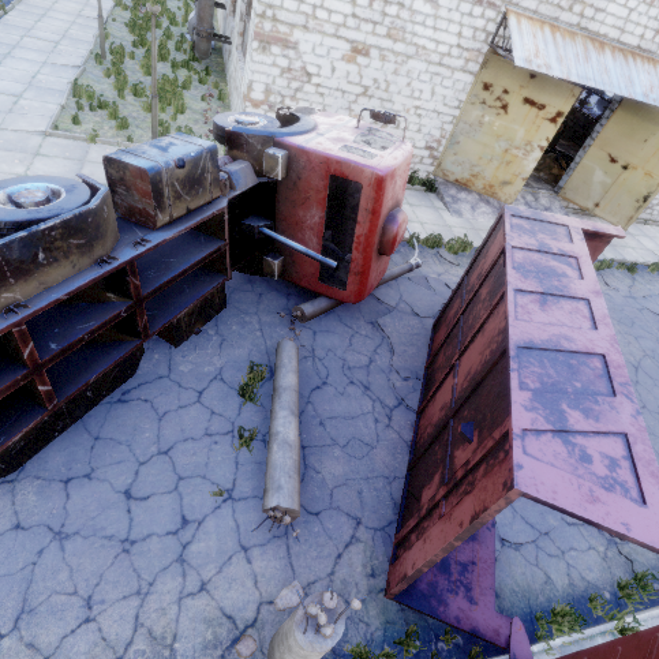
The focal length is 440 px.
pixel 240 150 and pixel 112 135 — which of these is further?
pixel 112 135

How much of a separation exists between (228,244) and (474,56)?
32.3 ft

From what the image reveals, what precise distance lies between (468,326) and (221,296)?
14.5 ft

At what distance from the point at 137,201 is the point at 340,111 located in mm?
8504

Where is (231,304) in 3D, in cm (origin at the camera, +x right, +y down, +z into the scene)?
(-191, -49, 853)

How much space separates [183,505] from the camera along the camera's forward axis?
583 centimetres

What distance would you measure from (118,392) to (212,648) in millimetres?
3604

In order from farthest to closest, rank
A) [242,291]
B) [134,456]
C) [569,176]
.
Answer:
[569,176] → [242,291] → [134,456]

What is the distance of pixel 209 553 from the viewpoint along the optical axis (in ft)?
18.2

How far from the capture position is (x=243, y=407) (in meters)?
7.05

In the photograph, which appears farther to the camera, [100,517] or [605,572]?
[605,572]

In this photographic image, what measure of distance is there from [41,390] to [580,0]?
15.5 metres

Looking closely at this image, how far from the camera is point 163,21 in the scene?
754 inches

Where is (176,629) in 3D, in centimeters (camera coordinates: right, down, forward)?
(-166, 325, 495)

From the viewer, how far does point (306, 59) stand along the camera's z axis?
1122 cm

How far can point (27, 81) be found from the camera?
12639mm

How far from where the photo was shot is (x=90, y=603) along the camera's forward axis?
4919 mm

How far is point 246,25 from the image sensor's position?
13622mm

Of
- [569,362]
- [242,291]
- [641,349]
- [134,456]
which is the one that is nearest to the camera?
[569,362]

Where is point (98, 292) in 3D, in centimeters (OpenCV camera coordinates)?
(-296, -49, 566)

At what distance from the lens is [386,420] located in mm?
7589

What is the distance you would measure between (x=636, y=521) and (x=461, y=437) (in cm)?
166

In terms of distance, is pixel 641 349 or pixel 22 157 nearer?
pixel 22 157
